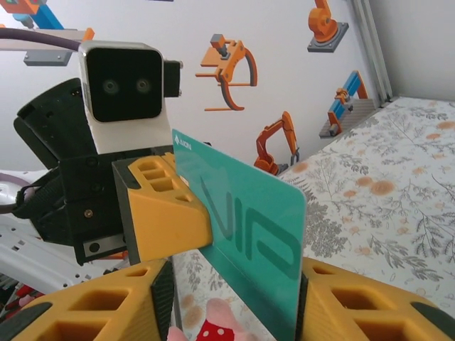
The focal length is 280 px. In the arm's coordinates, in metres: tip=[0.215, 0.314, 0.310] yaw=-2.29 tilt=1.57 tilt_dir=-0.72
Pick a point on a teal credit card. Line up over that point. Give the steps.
Teal credit card: pixel (257, 209)
Where the gripper would land: (232, 275)
Gap right in the image ≈ 0.020 m
Gap up in the image ≈ -0.004 m
Image right, in the arm's axes = (cos(yaw), sin(yaw)) = (cos(-2.29), sin(-2.29)) = (-0.659, -0.752)
Image up, in the arm's axes = (-sin(yaw), cos(yaw)) = (0.752, -0.659)
Move = gap right × image right + gap up × image up = 0.020 × (-0.659, -0.752) + (-0.004) × (0.752, -0.659) = (-0.016, -0.012) m
Goal = tip + move = (0.215, 0.314) + (-0.016, -0.012) = (0.199, 0.302) m
Length of the move = √((-0.016)² + (-0.012)²) = 0.02000 m
Lined up to begin with (within 0.02 m)? 0.02000 ≥ 0.02, so no
